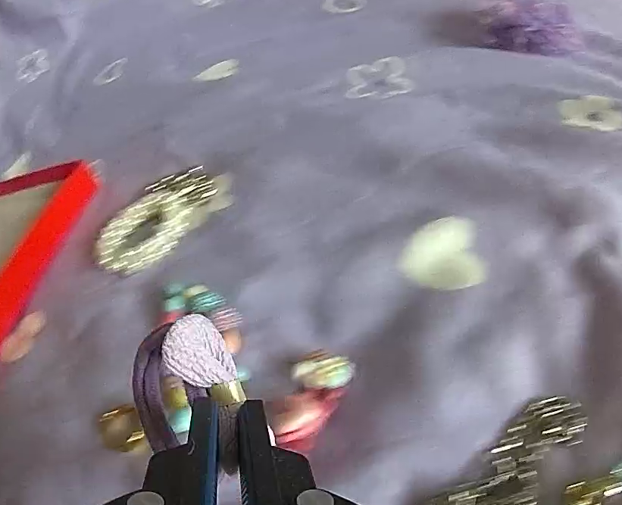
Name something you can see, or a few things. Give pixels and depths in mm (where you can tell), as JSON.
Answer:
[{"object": "purple flowered bedspread", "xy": [289, 37], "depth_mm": 378}, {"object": "lilac braided hair tie", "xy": [194, 378]}]

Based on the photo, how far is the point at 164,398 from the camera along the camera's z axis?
0.435 ft

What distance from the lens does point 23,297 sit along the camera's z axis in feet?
0.858

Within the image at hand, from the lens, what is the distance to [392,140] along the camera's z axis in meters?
0.260

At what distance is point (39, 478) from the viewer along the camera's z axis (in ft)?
0.549

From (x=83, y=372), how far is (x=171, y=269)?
7.4 centimetres

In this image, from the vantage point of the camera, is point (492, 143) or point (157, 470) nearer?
point (157, 470)

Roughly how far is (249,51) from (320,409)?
32.1 centimetres

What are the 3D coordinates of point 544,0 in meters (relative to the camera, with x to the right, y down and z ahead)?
(0.183, -0.187, 0.281)

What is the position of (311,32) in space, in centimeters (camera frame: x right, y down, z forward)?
(0.7, -19.1, 37.6)

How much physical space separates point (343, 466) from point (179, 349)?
73 millimetres

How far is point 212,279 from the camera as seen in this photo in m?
0.231

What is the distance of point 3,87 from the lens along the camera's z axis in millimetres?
468

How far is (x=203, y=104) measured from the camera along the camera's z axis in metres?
0.344

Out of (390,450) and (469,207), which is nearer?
(390,450)

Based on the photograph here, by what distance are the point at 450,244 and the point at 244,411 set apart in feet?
0.432

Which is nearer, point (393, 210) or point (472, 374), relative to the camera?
point (472, 374)

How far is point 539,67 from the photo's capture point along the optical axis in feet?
0.909
